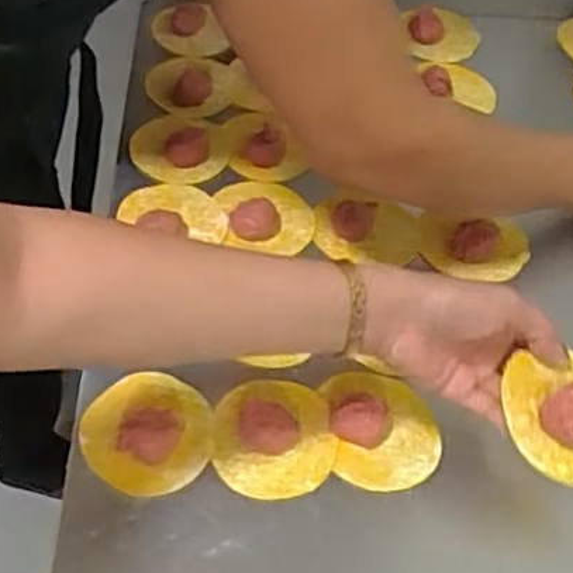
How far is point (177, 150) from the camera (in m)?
0.72
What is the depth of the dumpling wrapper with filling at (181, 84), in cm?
78.8
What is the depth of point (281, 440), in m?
0.54
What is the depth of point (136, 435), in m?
0.55
